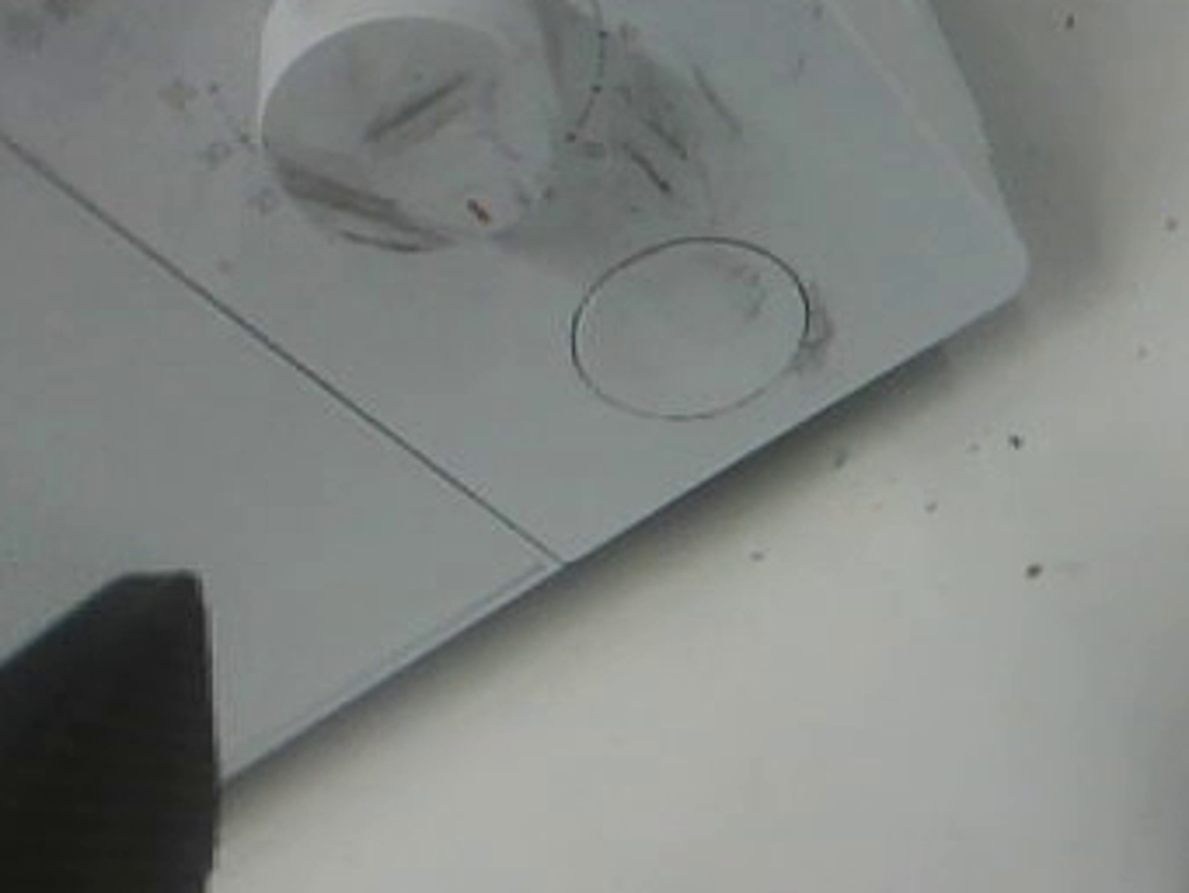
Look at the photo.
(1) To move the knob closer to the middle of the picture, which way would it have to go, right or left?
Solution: Right
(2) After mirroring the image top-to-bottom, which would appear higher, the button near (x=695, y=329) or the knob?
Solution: The button
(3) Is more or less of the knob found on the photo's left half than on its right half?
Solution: More
